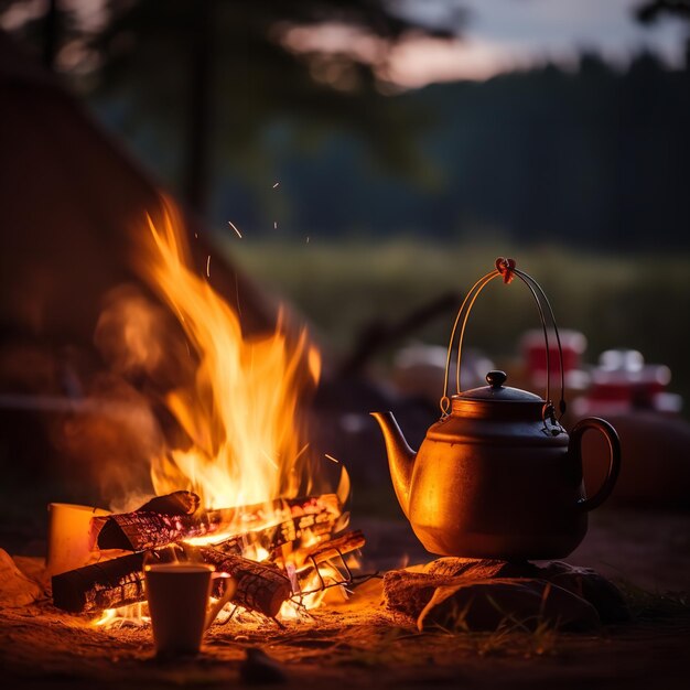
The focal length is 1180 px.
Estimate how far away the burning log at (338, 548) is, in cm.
355.7
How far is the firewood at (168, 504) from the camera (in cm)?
345.5
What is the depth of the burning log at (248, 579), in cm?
316.6
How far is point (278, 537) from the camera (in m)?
3.543
